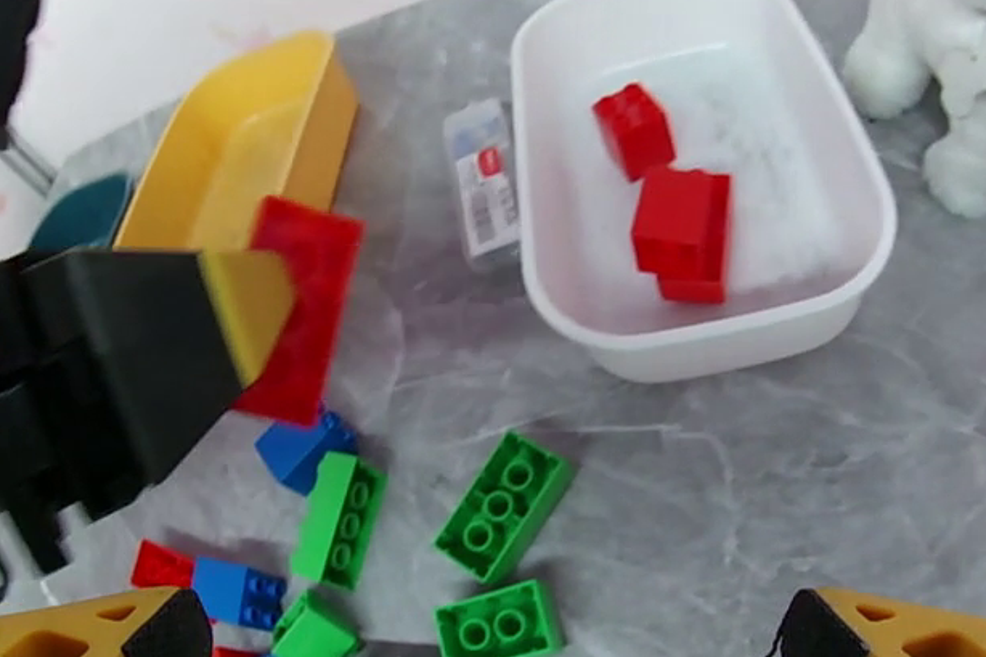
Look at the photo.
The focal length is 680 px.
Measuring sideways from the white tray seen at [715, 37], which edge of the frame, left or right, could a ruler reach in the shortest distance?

right

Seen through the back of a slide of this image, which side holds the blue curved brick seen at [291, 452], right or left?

right

